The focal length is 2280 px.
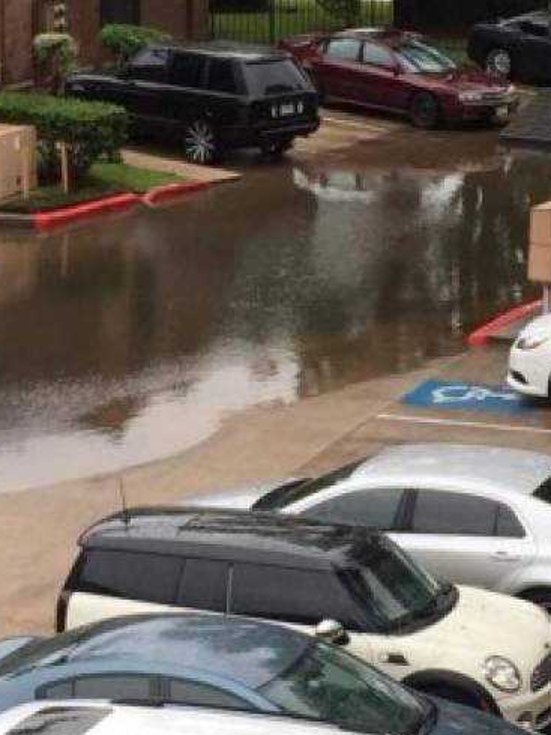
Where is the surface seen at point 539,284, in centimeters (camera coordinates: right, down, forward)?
(313, -98, 2713)

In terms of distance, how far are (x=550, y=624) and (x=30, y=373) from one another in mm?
10279

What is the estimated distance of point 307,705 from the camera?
11.4 meters

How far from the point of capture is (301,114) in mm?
34928

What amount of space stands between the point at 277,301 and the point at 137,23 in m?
17.7

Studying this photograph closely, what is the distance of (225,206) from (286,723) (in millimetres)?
22514

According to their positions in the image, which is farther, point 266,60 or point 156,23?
point 156,23

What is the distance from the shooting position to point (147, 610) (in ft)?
45.2

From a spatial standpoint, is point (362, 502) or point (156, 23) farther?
point (156, 23)

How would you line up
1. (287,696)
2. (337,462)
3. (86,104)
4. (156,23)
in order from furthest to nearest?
(156,23) → (86,104) → (337,462) → (287,696)

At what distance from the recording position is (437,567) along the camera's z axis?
51.0 ft

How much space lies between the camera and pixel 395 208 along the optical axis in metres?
32.2

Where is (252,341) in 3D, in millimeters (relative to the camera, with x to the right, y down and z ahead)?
(-246, -279, 24935)

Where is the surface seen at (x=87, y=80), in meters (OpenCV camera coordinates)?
(-2.95, -4.51, 35.84)

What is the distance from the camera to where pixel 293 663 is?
463 inches

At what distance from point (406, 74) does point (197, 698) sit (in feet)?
93.0

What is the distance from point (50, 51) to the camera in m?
38.6

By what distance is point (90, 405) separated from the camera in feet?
73.5

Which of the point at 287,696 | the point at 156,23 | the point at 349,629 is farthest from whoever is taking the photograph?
the point at 156,23

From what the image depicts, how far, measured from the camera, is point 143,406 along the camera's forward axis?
73.3ft

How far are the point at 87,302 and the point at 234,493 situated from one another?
9.78 meters

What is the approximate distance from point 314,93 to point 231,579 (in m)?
21.9

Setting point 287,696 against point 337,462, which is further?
point 337,462
